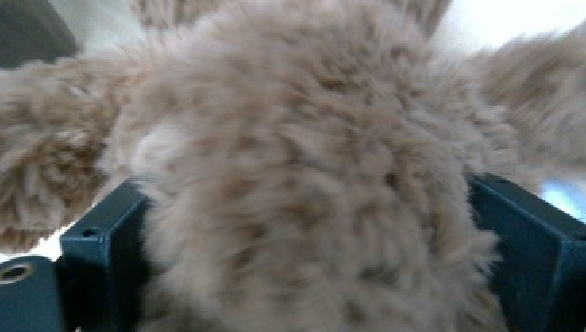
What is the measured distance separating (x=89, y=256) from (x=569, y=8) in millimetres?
265

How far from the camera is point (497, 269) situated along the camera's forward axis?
0.08m

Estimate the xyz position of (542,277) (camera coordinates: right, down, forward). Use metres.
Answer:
(0.047, 0.021, 0.067)

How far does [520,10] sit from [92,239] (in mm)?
248

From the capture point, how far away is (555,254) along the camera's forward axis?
65 mm

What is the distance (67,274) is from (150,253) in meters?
0.01

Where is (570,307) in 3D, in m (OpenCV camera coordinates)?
(0.051, 0.026, 0.065)

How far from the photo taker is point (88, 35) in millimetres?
236

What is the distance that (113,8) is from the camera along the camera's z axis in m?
0.25

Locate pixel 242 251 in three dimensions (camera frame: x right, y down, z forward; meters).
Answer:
(-0.009, 0.016, 0.063)

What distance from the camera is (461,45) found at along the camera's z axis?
200 millimetres

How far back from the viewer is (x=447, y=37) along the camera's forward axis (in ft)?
0.67

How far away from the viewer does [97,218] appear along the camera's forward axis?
0.07 metres

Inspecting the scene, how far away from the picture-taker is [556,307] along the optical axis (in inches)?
2.57

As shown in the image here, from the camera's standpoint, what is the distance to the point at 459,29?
0.21m
